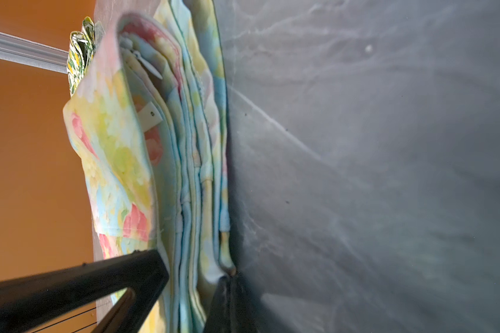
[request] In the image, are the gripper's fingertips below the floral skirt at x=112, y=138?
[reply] yes
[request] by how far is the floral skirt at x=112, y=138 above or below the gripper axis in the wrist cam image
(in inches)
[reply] 2.2 up
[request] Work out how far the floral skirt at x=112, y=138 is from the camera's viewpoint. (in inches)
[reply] 4.4
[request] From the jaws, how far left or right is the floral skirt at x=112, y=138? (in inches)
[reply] 2.6 to the left
